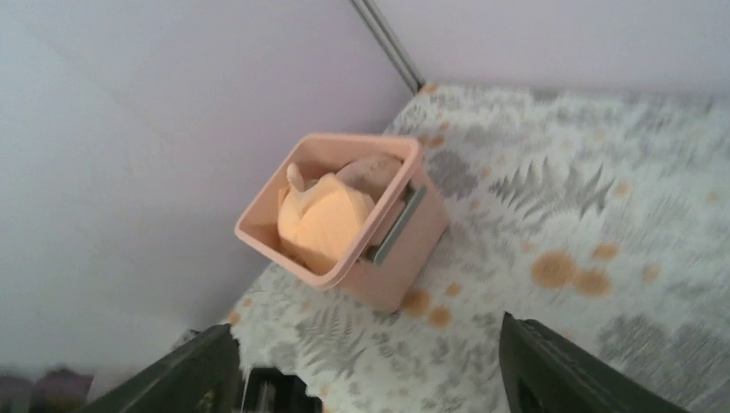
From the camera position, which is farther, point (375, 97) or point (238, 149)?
point (375, 97)

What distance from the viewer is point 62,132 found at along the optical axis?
22.69 inches

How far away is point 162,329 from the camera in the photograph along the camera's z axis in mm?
753

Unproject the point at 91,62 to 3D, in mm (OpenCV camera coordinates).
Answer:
(-413, -216, 569)

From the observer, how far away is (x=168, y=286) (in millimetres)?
732

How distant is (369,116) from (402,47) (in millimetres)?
159

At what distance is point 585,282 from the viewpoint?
387 mm

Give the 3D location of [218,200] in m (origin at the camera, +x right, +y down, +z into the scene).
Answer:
(-0.283, -0.011, 0.731)

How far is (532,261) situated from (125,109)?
2.119 feet

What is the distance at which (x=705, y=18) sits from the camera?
37.1 cm

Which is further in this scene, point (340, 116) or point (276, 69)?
point (340, 116)

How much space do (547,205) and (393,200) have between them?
200 millimetres

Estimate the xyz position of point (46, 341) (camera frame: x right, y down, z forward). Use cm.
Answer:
(-55.5, 23.5, 65.3)

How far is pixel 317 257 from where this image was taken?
1.665 feet

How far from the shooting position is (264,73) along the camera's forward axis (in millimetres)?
701

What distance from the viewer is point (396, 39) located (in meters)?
0.785

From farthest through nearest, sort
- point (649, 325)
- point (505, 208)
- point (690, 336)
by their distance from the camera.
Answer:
point (505, 208)
point (649, 325)
point (690, 336)

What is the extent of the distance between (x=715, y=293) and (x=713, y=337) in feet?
0.133

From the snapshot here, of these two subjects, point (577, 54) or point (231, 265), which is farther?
point (231, 265)

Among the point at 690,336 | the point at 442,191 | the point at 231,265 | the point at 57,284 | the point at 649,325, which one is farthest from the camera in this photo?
the point at 231,265

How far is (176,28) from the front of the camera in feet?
2.001

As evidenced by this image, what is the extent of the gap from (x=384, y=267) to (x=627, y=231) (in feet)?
0.871

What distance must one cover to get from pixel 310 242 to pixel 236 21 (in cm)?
41.9
